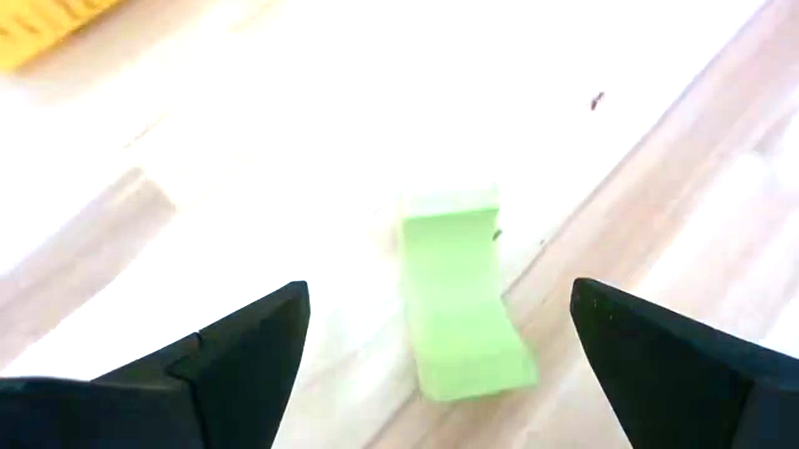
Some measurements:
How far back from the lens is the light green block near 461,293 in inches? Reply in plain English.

Relative to the camera, the light green block near 461,293 sits at a depth of 5.1in.

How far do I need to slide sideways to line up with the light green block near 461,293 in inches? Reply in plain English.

I need to move sideways to line up with the light green block near 461,293, and the move is 0.3in right.

